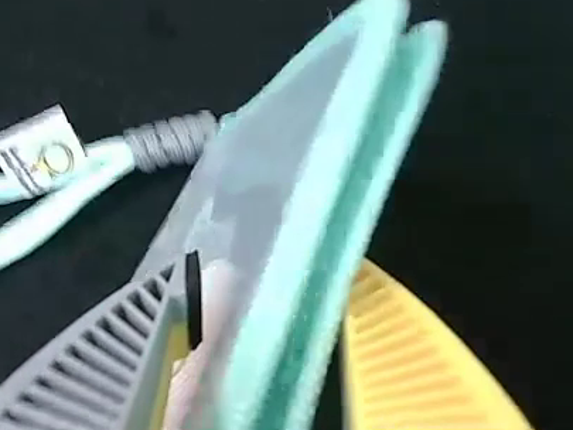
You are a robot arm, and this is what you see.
> What distance is there between the spot at (529, 344) and the spot at (232, 68)? Answer in meters.
~0.157 m
> When you look at this photo, can you tell me which of the two, the spot at (450, 269) or the spot at (232, 68), is positioned farther away from the camera that took it?
the spot at (232, 68)
> Does the spot at (481, 128) or the spot at (529, 344) sit farther from the camera?
the spot at (481, 128)
> Verify: the spot at (61, 311) has smaller depth from the camera than the spot at (112, 3).
yep
> Please report the distance between the lens and the spot at (36, 51). Answer in meters.
~0.285 m
> how far is the spot at (481, 128) from the spot at (36, 51) in real life
Answer in meters.
~0.197 m
